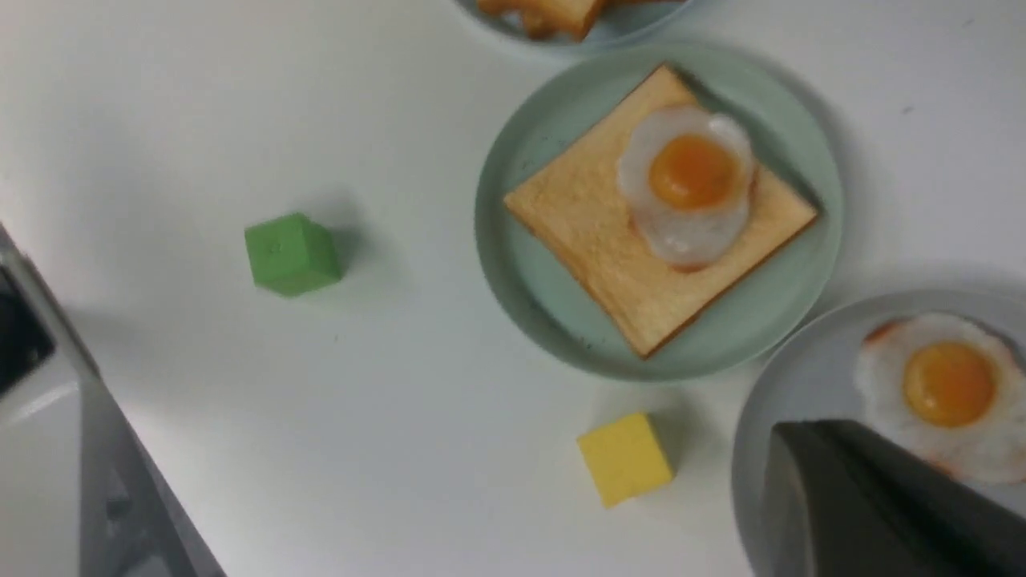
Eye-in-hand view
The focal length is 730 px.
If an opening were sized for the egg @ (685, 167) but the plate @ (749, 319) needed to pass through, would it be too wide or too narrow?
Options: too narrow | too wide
too narrow
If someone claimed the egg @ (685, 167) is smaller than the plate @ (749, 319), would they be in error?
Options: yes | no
no
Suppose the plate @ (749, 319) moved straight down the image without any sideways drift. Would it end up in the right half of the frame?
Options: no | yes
yes
